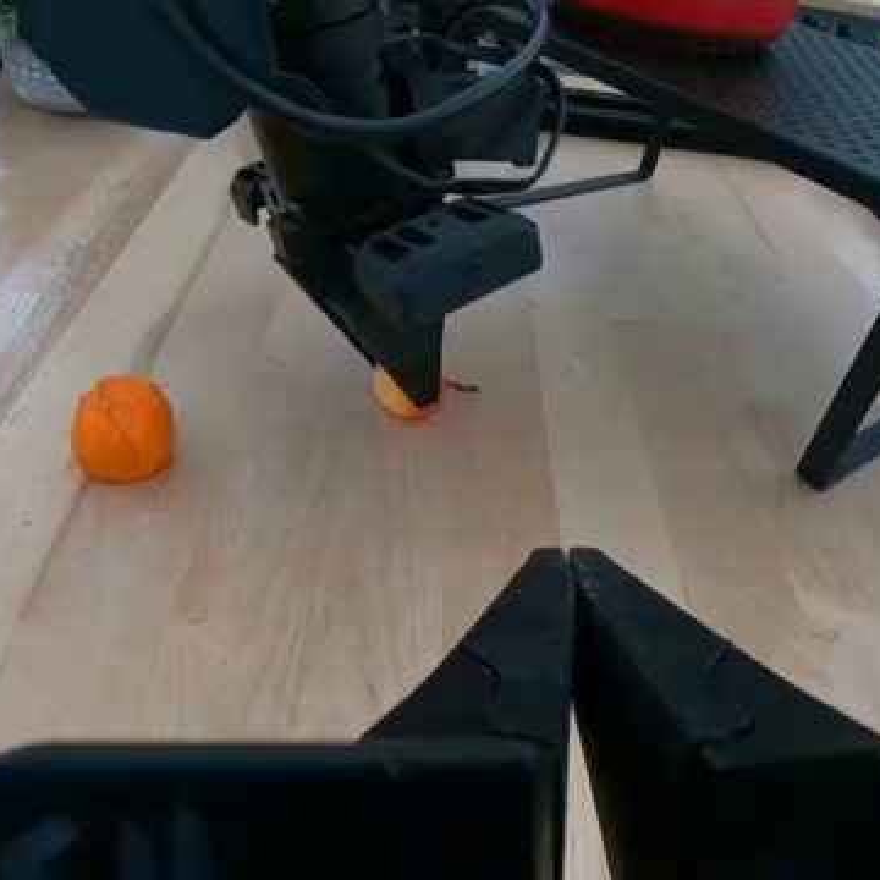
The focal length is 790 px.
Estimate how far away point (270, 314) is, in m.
0.42
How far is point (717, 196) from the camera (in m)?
0.63
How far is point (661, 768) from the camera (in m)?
0.06
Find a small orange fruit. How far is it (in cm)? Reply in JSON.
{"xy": [125, 436], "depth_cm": 29.9}
